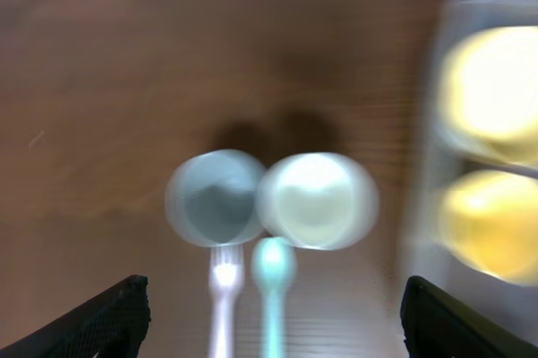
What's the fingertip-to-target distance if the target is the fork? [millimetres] Close to 248 mm.
